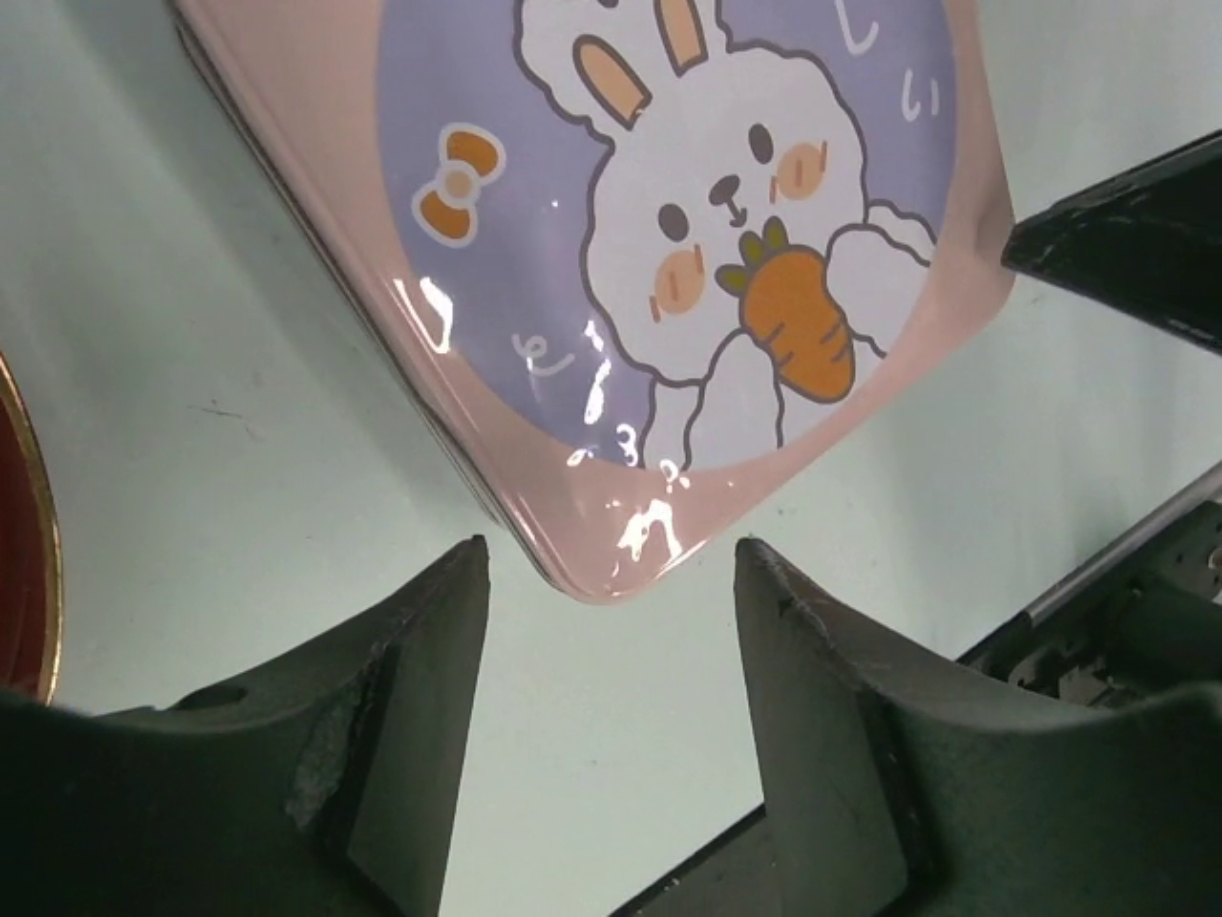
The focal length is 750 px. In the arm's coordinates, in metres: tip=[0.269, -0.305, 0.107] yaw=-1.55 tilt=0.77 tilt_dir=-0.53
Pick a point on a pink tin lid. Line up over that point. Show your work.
Pink tin lid: at (652, 239)
Going straight down, the gripper lands at: (540, 503)
Gap right in the picture ≈ 0.030 m
Gap up in the picture ≈ 0.062 m
Picture right, in the arm's axes = (cos(yaw), sin(yaw)) = (cos(-1.55), sin(-1.55)) = (0.021, -1.000)
Picture up, in the arm's axes = (-sin(yaw), cos(yaw)) = (1.000, 0.021)
Move = gap right * picture right + gap up * picture up = 0.030 * (0.021, -1.000) + 0.062 * (1.000, 0.021) = (0.063, -0.029) m
Target = tip + move = (0.269, -0.305) + (0.063, -0.029) = (0.332, -0.334) m
Length of the move = sqrt(0.063^2 + (-0.029)^2) = 0.069 m
Lined up to begin with (within 0.02 m)? 0.069 >= 0.02, so no
